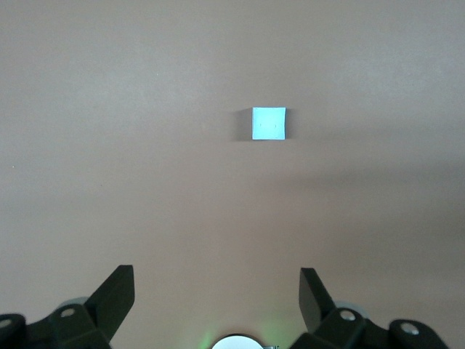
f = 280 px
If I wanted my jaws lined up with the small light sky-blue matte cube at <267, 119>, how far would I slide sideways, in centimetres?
My estimate is 7.1 centimetres right.
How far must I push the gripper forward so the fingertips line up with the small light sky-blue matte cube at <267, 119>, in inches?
About 15.0 inches.
